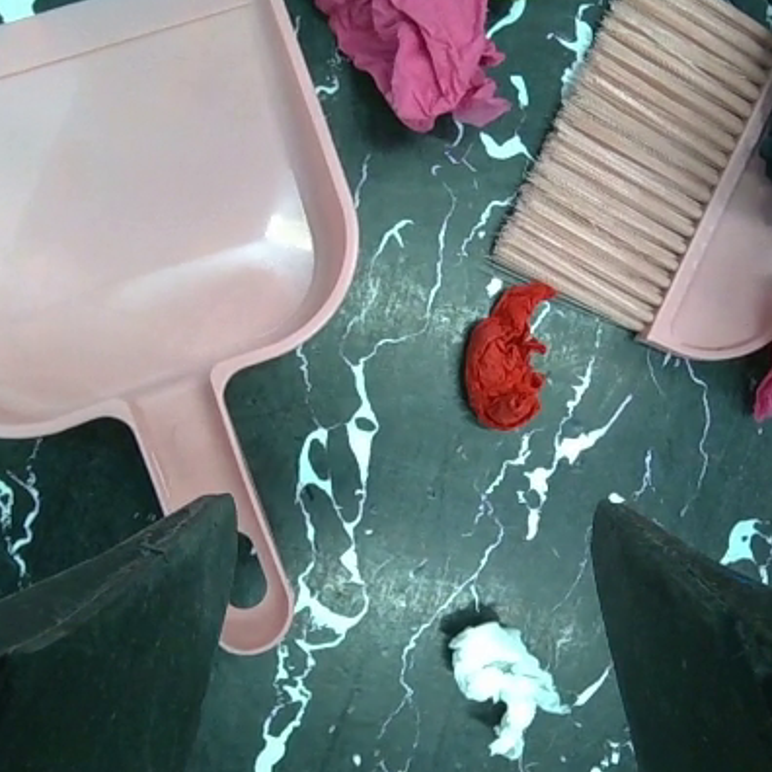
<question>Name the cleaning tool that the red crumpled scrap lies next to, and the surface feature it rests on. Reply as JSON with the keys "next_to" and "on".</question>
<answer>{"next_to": "brush", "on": "dark marbled surface"}</answer>
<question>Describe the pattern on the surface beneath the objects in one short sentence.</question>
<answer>The dark green surface has a marble-like pattern of pale, branching veins.</answer>
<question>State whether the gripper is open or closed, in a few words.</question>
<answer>The gripper is open.</answer>
<question>On which side, left or right, of the fingers is the red scrap located at (505, 349)?</question>
<answer>Right.</answer>
<question>Robot, is the pink dustpan located at (86, 227) under 10 inches from your finger tips? Write 1 for yes and 0 for no.</question>
<answer>1</answer>
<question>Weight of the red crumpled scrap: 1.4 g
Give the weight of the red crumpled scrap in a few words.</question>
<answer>1.4 g</answer>
